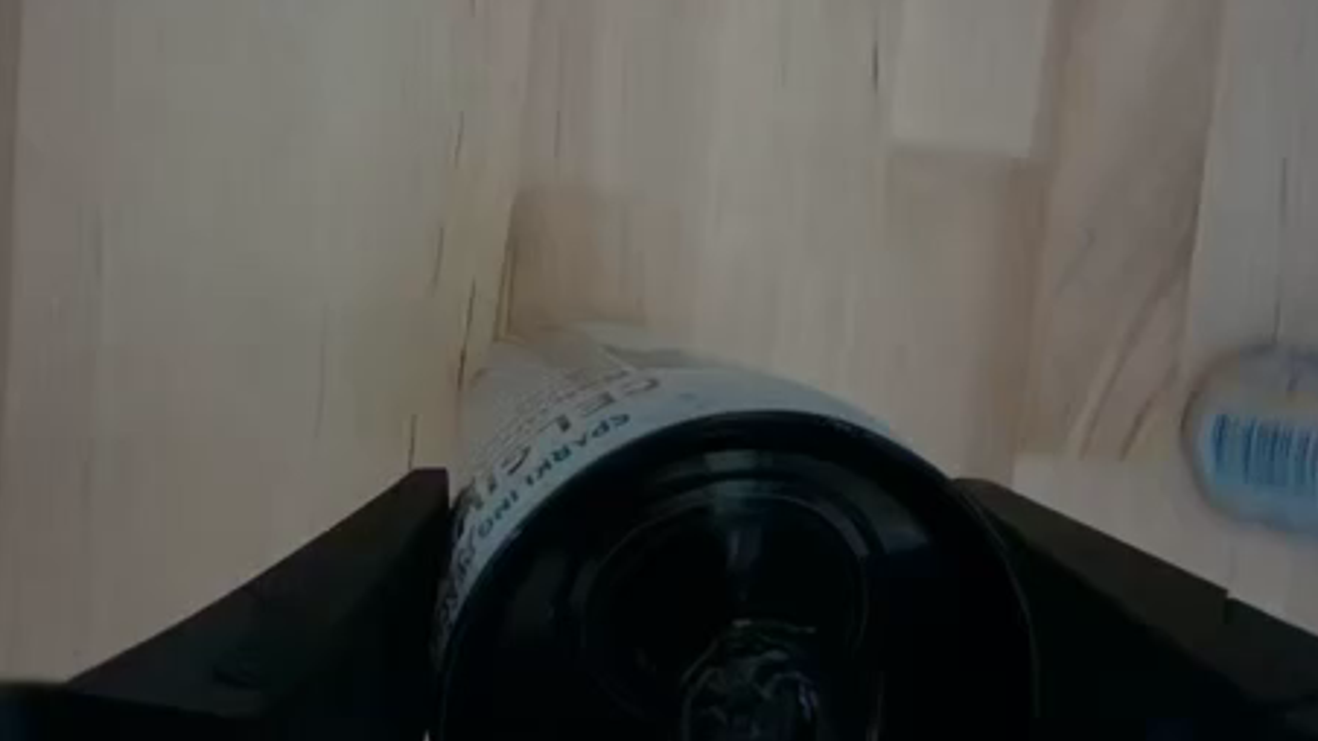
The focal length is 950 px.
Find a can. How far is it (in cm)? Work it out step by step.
Position in the image: (733, 652)
Endpoints: (441, 603), (1019, 603)
Apparent size = 1019 - 441 = 578 px
Physical size ≈ 5.3 cm
Distance from the camera = focal length × physical size / apparent size = 950 × 5.3 / 578 = 8.7 cm
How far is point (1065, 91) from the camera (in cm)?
24.8
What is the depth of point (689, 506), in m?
0.08
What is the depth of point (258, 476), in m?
0.22
